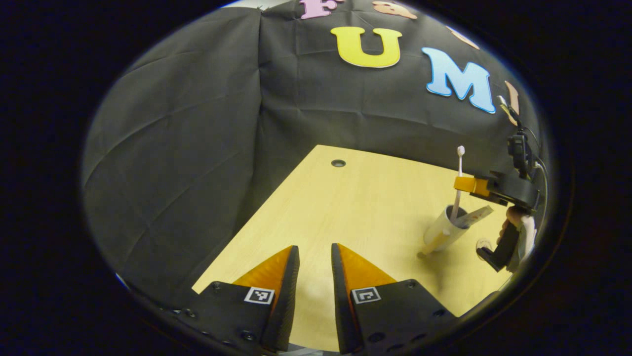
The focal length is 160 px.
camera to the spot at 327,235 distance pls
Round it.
36 cm

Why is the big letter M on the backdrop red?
It isn't red; the M is blue.

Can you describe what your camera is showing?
A fisheye view shows a pale wooden table with a cup holding a toothbrush, a second gripper reaching in from the right, my own gripper's fingers in front, and colorful letters on a dark cloth backdrop.

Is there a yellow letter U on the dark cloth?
Yes, there is.

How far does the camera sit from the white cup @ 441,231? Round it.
25 cm

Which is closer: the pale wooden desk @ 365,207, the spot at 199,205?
The pale wooden desk @ 365,207

